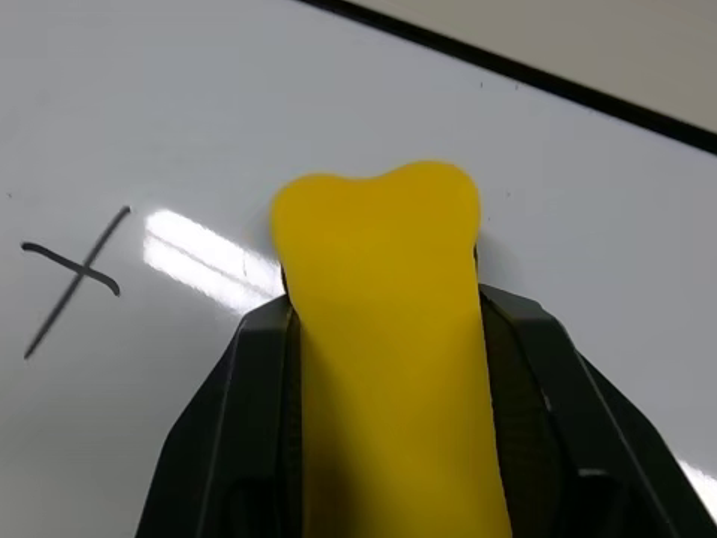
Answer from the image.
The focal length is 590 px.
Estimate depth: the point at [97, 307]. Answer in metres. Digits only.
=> 0.125
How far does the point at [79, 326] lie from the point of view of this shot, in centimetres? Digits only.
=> 12.5
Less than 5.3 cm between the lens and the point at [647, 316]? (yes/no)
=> no
